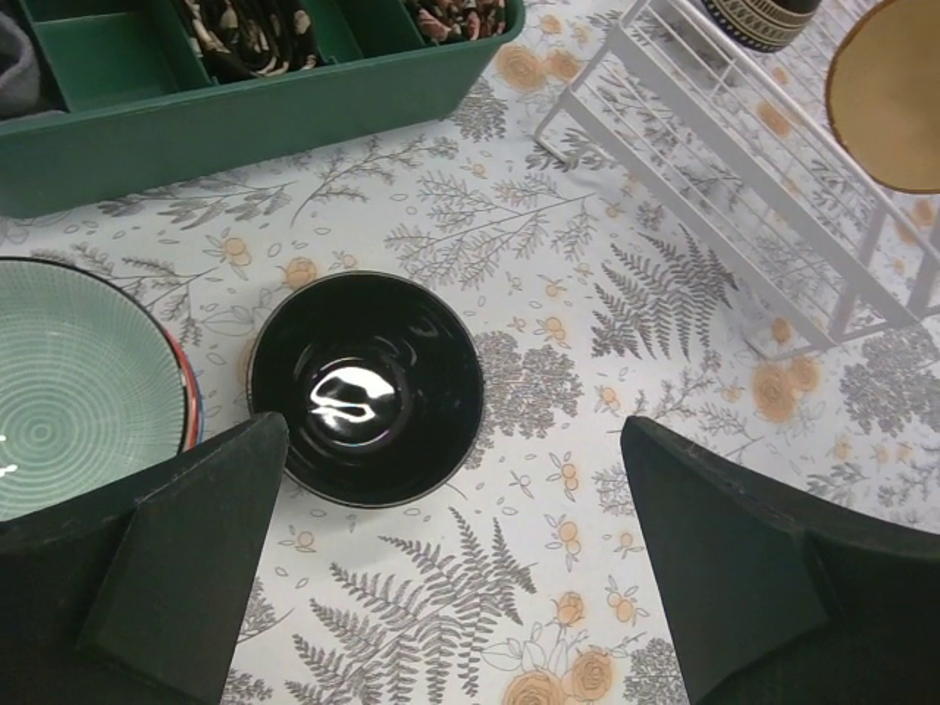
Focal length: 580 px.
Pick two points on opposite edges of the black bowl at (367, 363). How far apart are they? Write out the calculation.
True size ≈ 11.1 cm
Edge pixels: (308, 286), (431, 491)
Apparent size = √((431 - 308)² + (491 - 286)²) = 239 px
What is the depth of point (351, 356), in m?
0.31
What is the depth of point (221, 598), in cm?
11.1
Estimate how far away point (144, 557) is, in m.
0.08
